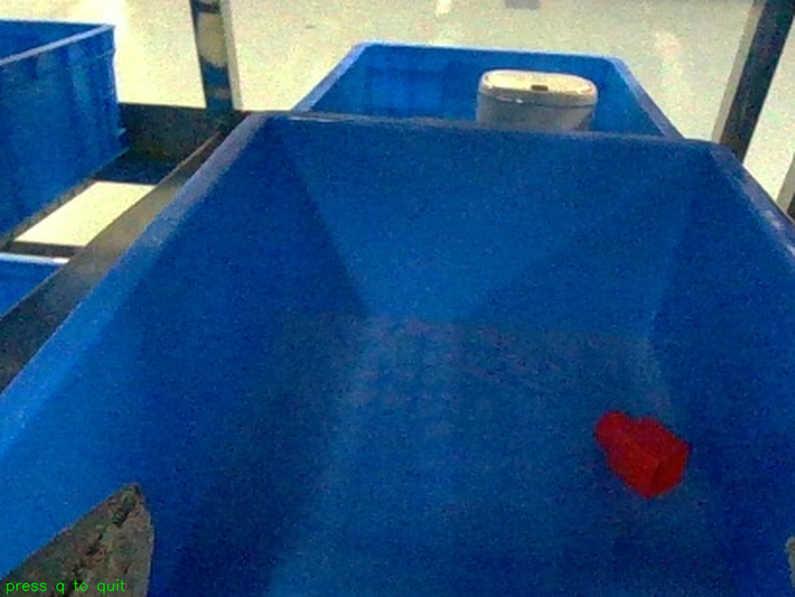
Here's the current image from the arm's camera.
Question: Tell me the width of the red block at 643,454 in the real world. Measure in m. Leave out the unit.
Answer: 0.045

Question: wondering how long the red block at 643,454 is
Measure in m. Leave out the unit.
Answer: 0.064

